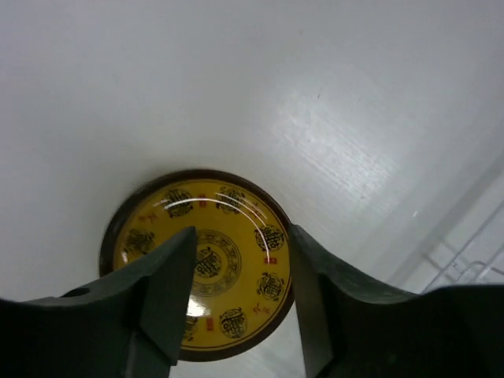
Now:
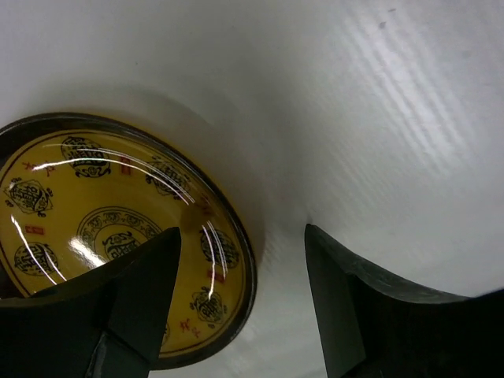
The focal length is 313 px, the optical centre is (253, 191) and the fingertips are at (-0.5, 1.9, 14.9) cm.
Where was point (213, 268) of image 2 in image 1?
[268, 254]
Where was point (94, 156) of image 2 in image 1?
[182, 199]
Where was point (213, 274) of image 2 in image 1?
[268, 259]
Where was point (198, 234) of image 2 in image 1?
[253, 233]
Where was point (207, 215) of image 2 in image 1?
[258, 217]
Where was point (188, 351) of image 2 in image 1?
[264, 327]
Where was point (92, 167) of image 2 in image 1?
[181, 208]
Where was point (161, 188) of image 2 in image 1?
[225, 209]
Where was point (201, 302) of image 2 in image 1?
[264, 285]
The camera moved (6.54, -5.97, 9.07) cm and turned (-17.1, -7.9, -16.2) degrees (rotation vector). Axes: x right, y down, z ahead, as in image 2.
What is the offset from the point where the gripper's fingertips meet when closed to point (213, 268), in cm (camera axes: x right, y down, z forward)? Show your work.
In image 1: (268, 254)
Lens distortion: small
With the camera's turn undone = (268, 254) rotated by (17.1, 7.9, 16.2) degrees = (306, 169)
Disparity in y = 169 - 268 = -99 px
Pixels from centre = 169 - 191 = -22 px
Depth = (focal length * move down - pixels from centre * move ahead) / disparity = (313 * (-5.97) - (-22) * 9.07) / (-99) = (-1868.61 - (-199.54)) / (-99) = -1669.07 / (-99) = 16.9 cm
Right of the camera = (x - centre x) * depth / focal length = (213 - 253) * 16.9 / 313 = -2.2 cm
Down from the camera = (y - centre y) * depth / focal length = (268 - 191) * 16.9 / 313 = 4.2 cm
Offset = (right, down, depth) - fingertips = (-2.2, 4.2, 16.9) - (-0.5, 1.9, 14.9) = (-1.7, 2.3, 2.0) cm
Is that point where the fingertips would close? no
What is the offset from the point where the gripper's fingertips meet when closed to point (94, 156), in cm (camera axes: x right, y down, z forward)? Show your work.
In image 1: (182, 199)
Lens distortion: small
With the camera's turn undone = (182, 199) rotated by (17.1, 7.9, 16.2) degrees = (238, 90)
Disparity in x = 238 - 94 = 144 px
Pixels from centre = 238 - 253 = -15 px
Depth = (focal length * move right - pixels from centre * move ahead) / disparity = (313 * 6.54 - (-15) * 9.07) / 144 = (2047.02 - (-136.05)) / 144 = 2183.07 / 144 = 15.2 cm
Right of the camera = (x - centre x) * depth / focal length = (94 - 253) * 15.2 / 313 = -7.7 cm
Down from the camera = (y - centre y) * depth / focal length = (156 - 191) * 15.2 / 313 = -1.7 cm
Offset = (right, down, depth) - fingertips = (-7.7, -1.7, 15.2) - (-0.5, 1.9, 14.9) = (-7.2, -3.6, 0.3) cm
Is that point where the fingertips would close? no
